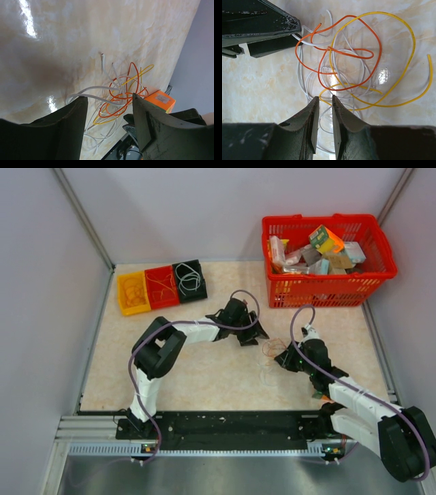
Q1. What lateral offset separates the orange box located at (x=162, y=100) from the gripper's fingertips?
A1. 16.1cm right

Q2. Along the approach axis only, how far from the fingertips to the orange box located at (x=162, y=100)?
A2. ~12.9cm

